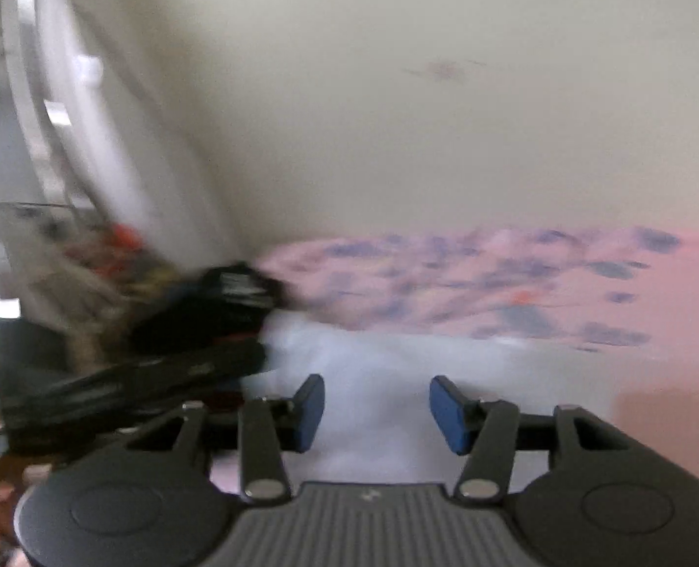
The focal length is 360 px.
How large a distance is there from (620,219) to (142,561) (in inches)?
18.51

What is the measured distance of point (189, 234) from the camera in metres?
0.729

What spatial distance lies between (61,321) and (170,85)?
0.524 meters

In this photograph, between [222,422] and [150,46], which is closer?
[222,422]

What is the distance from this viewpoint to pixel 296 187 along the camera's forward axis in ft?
1.996

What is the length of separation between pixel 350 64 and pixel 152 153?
18.56 inches

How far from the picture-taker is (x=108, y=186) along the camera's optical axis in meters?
0.690

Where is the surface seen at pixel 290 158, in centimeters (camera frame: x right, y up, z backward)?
(-9.8, 20.6, -57.5)

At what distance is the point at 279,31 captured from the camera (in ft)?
1.421

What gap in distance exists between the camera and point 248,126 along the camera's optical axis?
1.910 feet

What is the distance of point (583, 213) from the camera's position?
1.188 feet

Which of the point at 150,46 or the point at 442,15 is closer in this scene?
the point at 442,15

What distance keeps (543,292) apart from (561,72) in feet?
0.764

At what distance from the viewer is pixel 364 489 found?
2.20 inches

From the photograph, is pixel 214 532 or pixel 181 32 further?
pixel 181 32

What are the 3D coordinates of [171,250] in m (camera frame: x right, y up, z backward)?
(-0.377, 0.071, -0.704)

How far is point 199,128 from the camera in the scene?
650 millimetres
